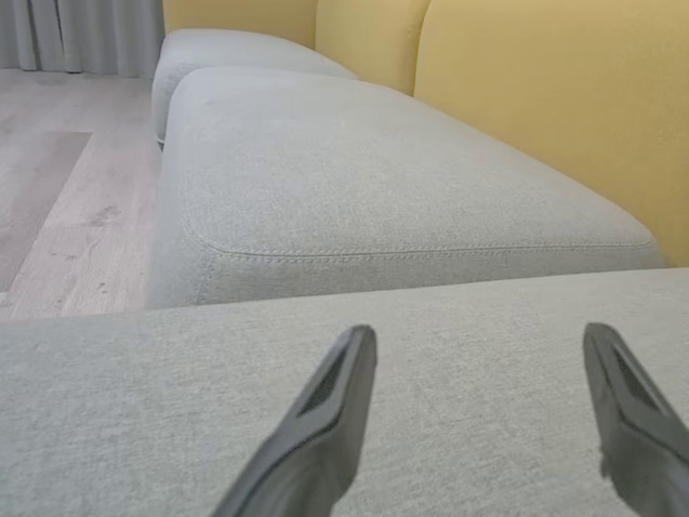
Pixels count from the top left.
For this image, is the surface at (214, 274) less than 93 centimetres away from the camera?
yes
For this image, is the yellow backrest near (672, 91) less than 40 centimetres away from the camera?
no
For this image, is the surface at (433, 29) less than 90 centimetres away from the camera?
no
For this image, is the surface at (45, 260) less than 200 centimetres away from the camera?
yes
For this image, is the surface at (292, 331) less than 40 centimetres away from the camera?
yes
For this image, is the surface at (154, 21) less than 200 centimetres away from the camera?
no
